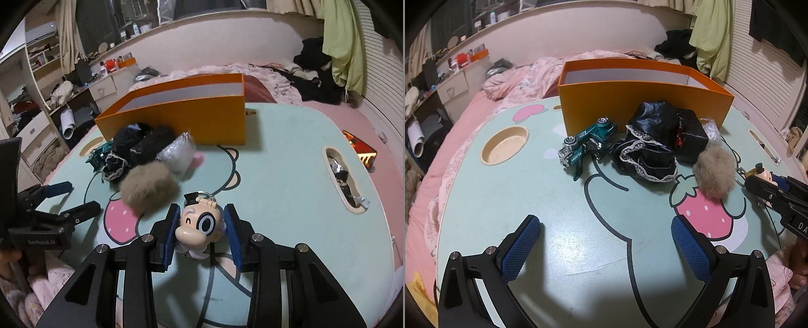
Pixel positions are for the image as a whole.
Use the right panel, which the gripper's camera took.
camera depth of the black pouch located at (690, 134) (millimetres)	126
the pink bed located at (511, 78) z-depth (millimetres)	675
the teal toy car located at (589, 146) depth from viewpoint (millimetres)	140
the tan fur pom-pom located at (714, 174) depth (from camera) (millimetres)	110
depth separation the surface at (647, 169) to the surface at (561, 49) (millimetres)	827
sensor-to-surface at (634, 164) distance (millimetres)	126
